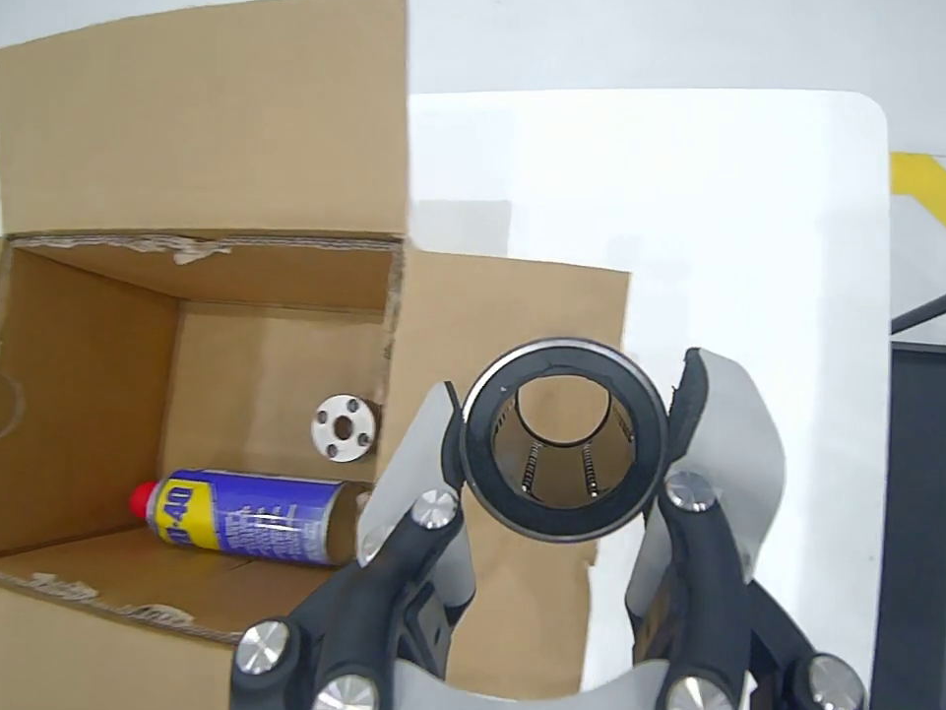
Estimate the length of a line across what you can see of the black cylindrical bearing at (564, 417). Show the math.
Actual size ≈ 5.1 cm
Opposite edges: (564, 339), (564, 542)
Size in pixels = 542 - 339 = 203 px
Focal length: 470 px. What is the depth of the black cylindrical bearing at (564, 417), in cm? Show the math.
Depth = focal length × actual size / size in pixels = 470 × 5.1 / 203 = 11.8 cm
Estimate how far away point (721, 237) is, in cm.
39.5
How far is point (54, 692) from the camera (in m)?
0.253
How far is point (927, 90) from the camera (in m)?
0.993
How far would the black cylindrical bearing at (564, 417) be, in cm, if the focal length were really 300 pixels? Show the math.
Depth = focal length × actual size / size in pixels = 300 × 5.1 / 203 = 7.5 cm
